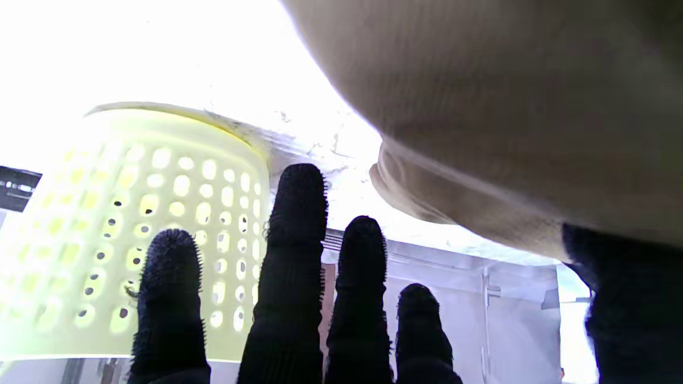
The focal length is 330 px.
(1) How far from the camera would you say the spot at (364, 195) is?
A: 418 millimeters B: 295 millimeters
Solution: A
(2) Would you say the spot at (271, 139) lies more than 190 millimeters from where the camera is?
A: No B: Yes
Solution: B
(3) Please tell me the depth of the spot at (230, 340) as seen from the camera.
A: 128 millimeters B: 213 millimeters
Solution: B
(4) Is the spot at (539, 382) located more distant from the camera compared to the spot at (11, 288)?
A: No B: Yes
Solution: B
